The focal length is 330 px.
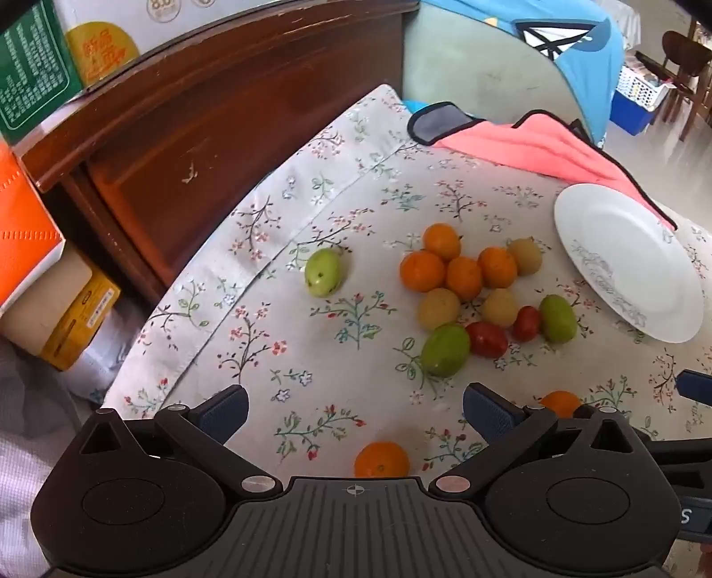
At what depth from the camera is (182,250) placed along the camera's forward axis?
243 millimetres

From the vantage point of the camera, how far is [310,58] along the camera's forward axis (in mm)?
247

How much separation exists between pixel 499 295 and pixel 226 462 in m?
0.196

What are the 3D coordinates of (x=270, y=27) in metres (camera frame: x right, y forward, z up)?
(-0.065, 0.176, 0.210)

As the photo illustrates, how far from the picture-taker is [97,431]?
67 millimetres

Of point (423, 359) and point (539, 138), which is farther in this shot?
point (539, 138)

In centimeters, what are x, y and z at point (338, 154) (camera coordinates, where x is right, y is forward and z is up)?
(-1.8, 31.0, 15.4)

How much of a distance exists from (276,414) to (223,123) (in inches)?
8.53

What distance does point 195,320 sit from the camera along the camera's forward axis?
22.7 cm

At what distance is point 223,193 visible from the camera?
0.831 ft

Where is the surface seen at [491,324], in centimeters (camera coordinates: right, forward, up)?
(8.8, 20.6, -1.1)

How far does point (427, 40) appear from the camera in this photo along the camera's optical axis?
0.358 metres

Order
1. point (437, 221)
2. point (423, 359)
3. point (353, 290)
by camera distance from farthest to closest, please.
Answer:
1. point (437, 221)
2. point (353, 290)
3. point (423, 359)

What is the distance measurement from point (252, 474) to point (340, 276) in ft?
0.590

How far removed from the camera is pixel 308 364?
0.215m

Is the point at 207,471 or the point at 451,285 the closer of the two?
the point at 207,471

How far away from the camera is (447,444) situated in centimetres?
18.3

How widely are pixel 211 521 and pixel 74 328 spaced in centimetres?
38.0

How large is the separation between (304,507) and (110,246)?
0.253m

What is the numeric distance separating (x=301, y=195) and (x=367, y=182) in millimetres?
70

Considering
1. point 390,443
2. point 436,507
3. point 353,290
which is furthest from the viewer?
point 353,290

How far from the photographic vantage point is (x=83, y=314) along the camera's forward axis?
0.289m

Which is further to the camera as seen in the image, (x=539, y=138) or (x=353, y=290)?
(x=539, y=138)
